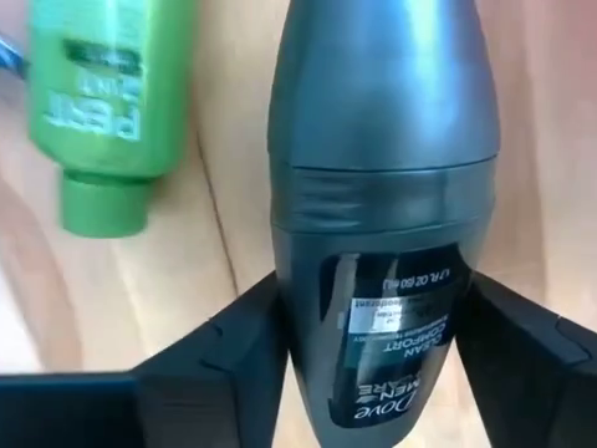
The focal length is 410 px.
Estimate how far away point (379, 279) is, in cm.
7.3
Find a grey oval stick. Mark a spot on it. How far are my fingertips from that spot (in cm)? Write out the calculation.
Where the fingertips would meet: pixel (378, 292), depth ≈ 10.9 cm
Grey oval stick: pixel (379, 187), depth ≈ 6.8 cm
Ahead = object depth - fingertip depth = 6.8 - 10.9 = -4.1 cm
Right of the fingertips ≈ -0.4 cm
Down from the fingertips ≈ -2.4 cm
Total distance = √(ahead² + right² + down²) = √((-4.1)² + (-0.4)² + (-2.4)²) = 4.8 cm
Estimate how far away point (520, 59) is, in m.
0.106
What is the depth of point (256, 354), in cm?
7.0
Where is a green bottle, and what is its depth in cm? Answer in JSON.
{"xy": [100, 100], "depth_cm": 9.4}
